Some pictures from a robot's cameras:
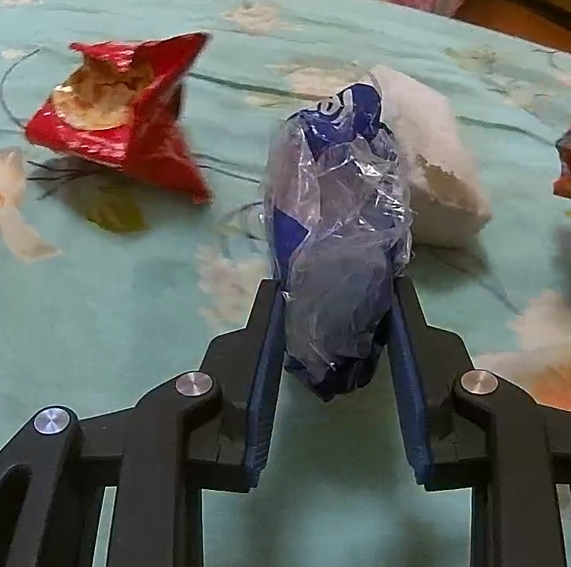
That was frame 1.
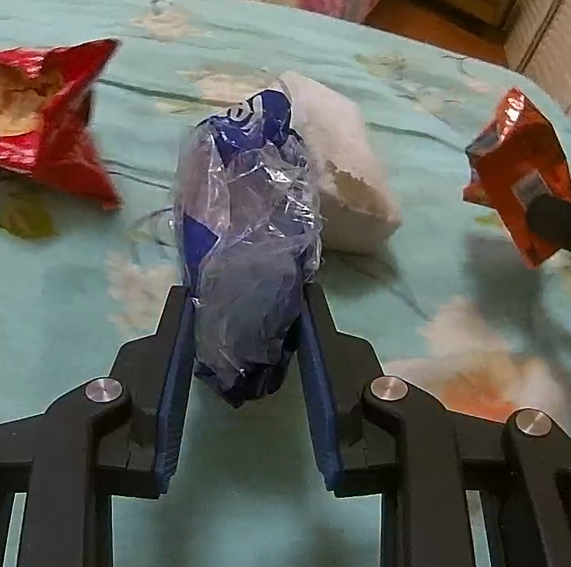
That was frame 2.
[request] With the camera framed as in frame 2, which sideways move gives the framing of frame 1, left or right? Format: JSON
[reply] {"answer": "left"}
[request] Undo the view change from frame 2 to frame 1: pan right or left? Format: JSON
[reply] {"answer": "right"}
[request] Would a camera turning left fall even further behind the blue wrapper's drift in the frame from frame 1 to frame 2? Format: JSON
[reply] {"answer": "no"}
